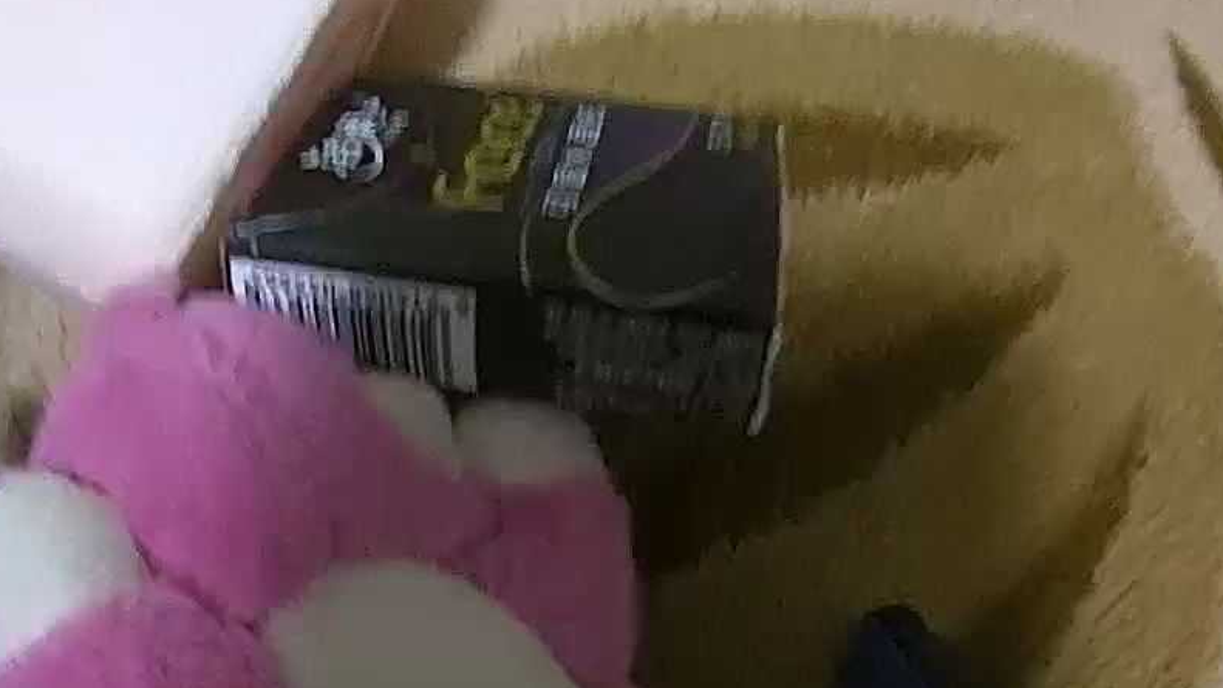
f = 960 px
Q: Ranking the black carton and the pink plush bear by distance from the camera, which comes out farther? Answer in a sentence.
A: Looking at the black carton and the pink plush bear, the one further back is the black carton.
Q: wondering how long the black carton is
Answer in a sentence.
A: The object referred to as the black carton is roughly 61 mm long.
